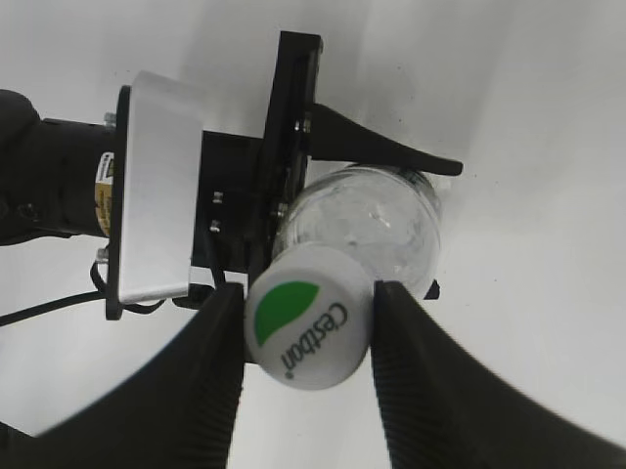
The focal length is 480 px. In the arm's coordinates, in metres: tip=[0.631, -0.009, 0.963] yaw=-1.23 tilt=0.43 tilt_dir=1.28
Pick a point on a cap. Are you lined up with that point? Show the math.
Cap: pixel (308, 331)
Going straight down, the gripper lands at: (311, 317)
Gap right in the picture ≈ 0.002 m
Gap up in the picture ≈ 0.000 m
Picture right, in the arm's axes = (cos(yaw), sin(yaw)) = (cos(-1.23), sin(-1.23)) = (0.334, -0.942)
Picture up, in the arm's axes = (-sin(yaw), cos(yaw)) = (0.942, 0.334)
Move = gap right × picture right + gap up × picture up = 0.002 × (0.334, -0.942) + 0.000 × (0.942, 0.334) = (0.001, -0.002) m
Target = tip + move = (0.631, -0.009) + (0.001, -0.002) = (0.632, -0.011) m
Length of the move = √(0.001² + (-0.002)²) = 0.002 m
Lined up (within 0.02 m)? 0.002 < 0.02, so yes
